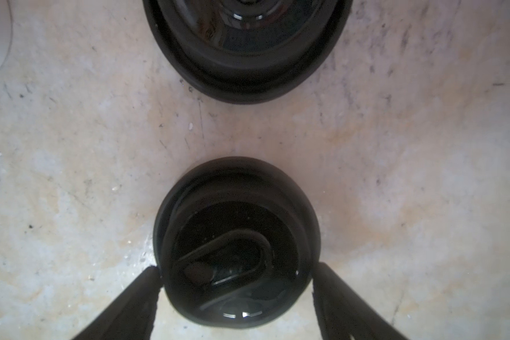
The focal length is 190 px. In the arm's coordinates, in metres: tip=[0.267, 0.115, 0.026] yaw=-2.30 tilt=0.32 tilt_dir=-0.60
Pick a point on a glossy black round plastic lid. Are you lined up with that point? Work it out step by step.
Glossy black round plastic lid: at (240, 269)
Where the gripper would land: (235, 281)
Offset right in the picture ≈ 0.002 m
Offset up in the picture ≈ 0.006 m
Picture right, in the arm's axes = (cos(yaw), sin(yaw)) = (cos(-2.30), sin(-2.30)) = (-0.666, -0.746)
Picture up, in the arm's axes = (-sin(yaw), cos(yaw)) = (0.746, -0.666)
Move = offset right × picture right + offset up × picture up = 0.002 × (-0.666, -0.746) + 0.006 × (0.746, -0.666) = (0.003, -0.005) m
New position = tip + move = (0.267, 0.115) + (0.003, -0.005) = (0.270, 0.110) m
Length of the move = √(0.003² + (-0.005)²) = 0.006 m
Lined up (within 0.02 m)? 0.006 < 0.02, so yes
